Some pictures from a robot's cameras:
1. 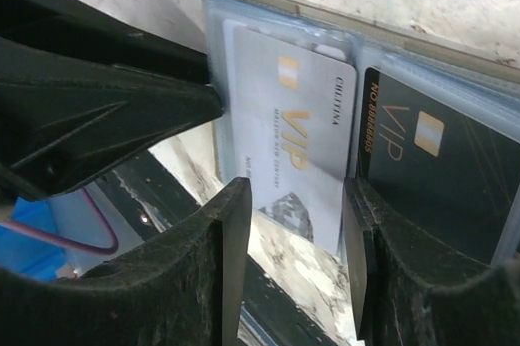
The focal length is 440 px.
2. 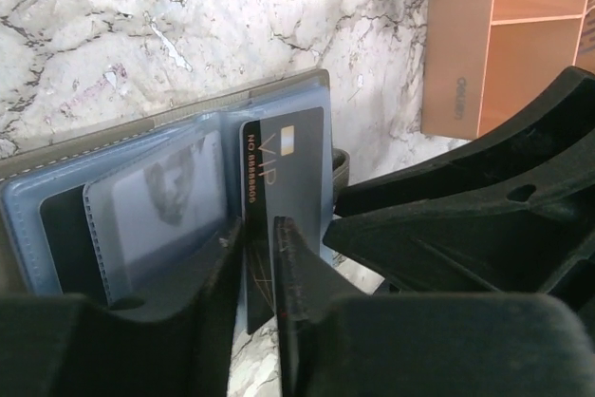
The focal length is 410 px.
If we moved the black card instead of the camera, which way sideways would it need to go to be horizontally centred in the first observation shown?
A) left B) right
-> A
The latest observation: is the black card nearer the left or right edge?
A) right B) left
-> B
